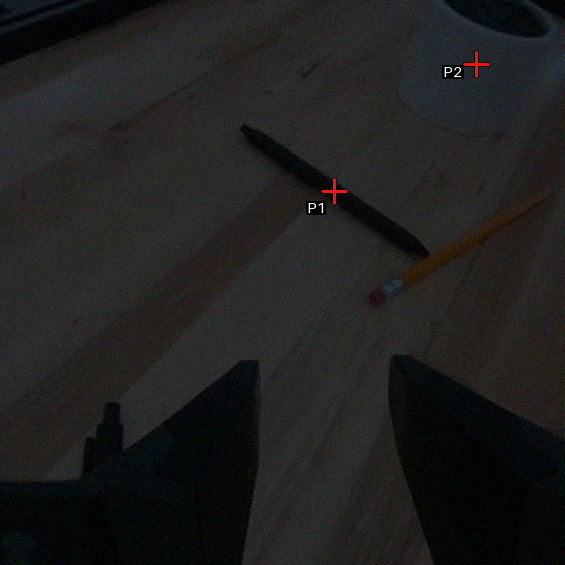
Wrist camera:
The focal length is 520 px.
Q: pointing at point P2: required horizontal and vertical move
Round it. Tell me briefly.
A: Needs 13cm to the right and 8cm up to point at point P2.
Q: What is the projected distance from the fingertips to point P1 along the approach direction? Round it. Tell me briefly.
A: Something like 22cm.
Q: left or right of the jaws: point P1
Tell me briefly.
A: Going by the photo, right.
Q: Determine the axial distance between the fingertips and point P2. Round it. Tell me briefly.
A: Approximately 29cm.
